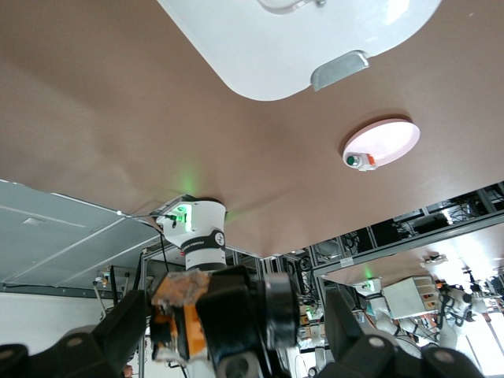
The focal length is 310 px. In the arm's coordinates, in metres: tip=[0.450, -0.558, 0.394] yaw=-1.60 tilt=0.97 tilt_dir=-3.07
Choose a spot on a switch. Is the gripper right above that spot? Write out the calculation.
Switch: pixel (181, 323)
Going straight down, the gripper lands at: (200, 33)
Offset right in the picture ≈ -0.024 m
Offset up in the picture ≈ 0.025 m, after correcting for the viewing angle (in raw pixels, the point is below the landing spot)
Picture right, in the arm's axes = (cos(yaw), sin(yaw)) = (cos(-1.60), sin(-1.60)) = (-0.029, -1.000)
Picture up, in the arm's axes = (-sin(yaw), cos(yaw)) = (1.000, -0.029)
Move = offset right × picture right + offset up × picture up = -0.024 × (-0.029, -1.000) + 0.025 × (1.000, -0.029) = (0.026, 0.023) m
Target = tip + move = (0.450, -0.558) + (0.026, 0.023) = (0.476, -0.535) m
Distance to move = √(0.026² + 0.023²) = 0.035 m
Lined up (within 0.02 m)? 0.035 ≥ 0.02, so no
